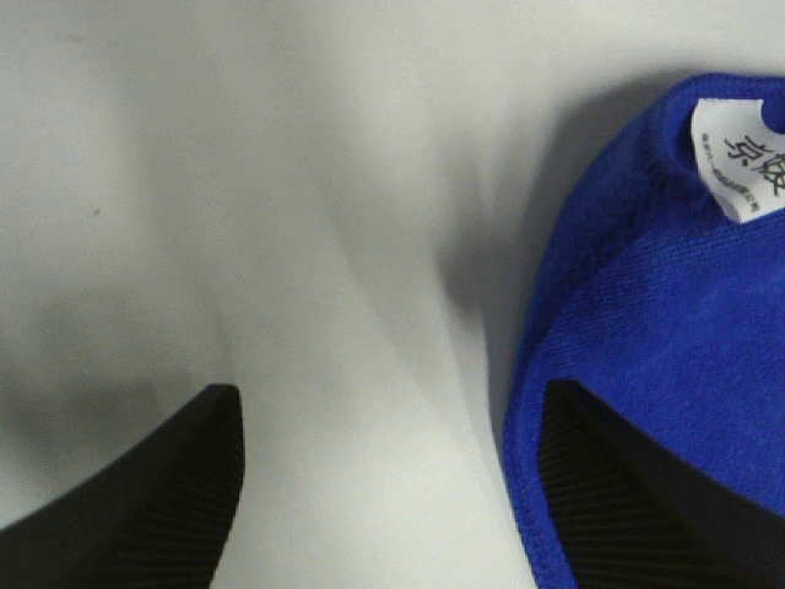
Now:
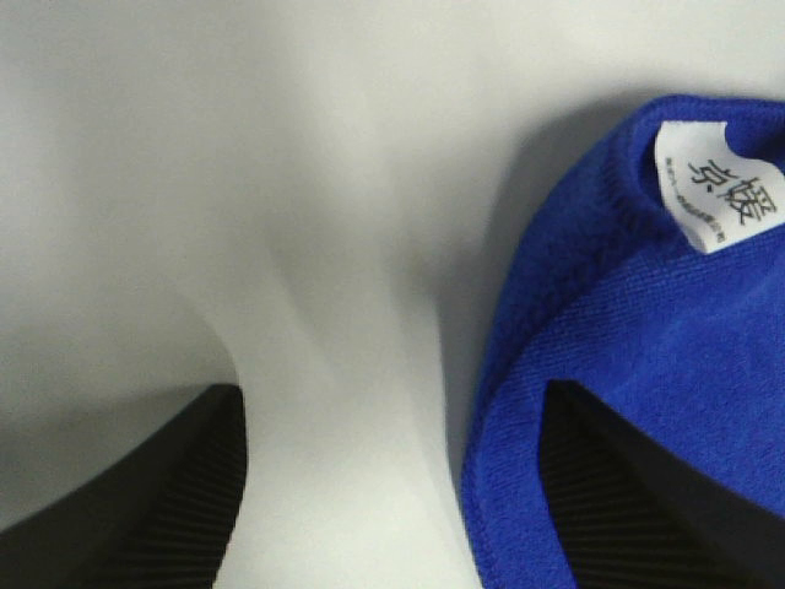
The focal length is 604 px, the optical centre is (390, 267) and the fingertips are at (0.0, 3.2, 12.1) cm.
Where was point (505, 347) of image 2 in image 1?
[545, 309]
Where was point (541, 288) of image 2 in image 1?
[579, 252]
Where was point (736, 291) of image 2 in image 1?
[771, 263]
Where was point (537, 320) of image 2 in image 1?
[576, 283]
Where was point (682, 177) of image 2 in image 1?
[718, 152]
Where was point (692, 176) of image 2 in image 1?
[728, 151]
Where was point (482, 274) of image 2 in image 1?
[522, 247]
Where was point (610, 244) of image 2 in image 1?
[644, 207]
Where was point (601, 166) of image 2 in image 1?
[637, 137]
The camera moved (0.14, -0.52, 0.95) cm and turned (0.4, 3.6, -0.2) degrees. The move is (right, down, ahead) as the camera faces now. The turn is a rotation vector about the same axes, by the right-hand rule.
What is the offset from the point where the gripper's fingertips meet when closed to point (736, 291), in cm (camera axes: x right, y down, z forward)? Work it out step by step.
In image 1: (771, 263)
Lens distortion: small
Without the rotation = (771, 263) rotated by (-0.4, -3.6, 0.2) degrees = (720, 269)
Disparity in y = 269 - 291 = -22 px
Pixels from centre = 269 - 267 = 2 px
Depth = (focal length * move down - pixels from centre * move ahead) / disparity = (604 * (-0.52) - 2 * 0.95) / (-22) = (-314.08 - 1.9) / (-22) = -315.98 / (-22) = 14.4 cm
Right of the camera = (x - centre x) * depth / focal length = (736 - 390) * 14.4 / 604 = 8.2 cm
Down from the camera = (y - centre y) * depth / focal length = (291 - 267) * 14.4 / 604 = 0.6 cm
From the fingertips = (right, down, depth) - fingertips = (8.2, 0.6, 14.4) - (0.0, 3.2, 12.1) = (8.2, -2.6, 2.3) cm
If I closed now, would that point be between the fingertips? no
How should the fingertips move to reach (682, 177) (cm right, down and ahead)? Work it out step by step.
In image 1: (718, 152)
Lens distortion: small
Without the rotation = (718, 152) rotated by (-0.4, -3.6, 0.2) degrees = (670, 161)
Disparity in y = 161 - 177 = -16 px
Pixels from centre = 161 - 267 = -106 px
Depth = (focal length * move down - pixels from centre * move ahead) / disparity = (604 * (-0.52) - (-106) * 0.95) / (-16) = (-314.08 - (-100.7)) / (-16) = -213.38 / (-16) = 13.3 cm
Right of the camera = (x - centre x) * depth / focal length = (682 - 390) * 13.3 / 604 = 6.4 cm
Down from the camera = (y - centre y) * depth / focal length = (177 - 267) * 13.3 / 604 = -2.0 cm
From the fingertips = (right, down, depth) - fingertips = (6.4, -2.0, 13.3) - (0.0, 3.2, 12.1) = (6.4, -5.2, 1.2) cm
If I closed now, would that point be between the fingertips? no
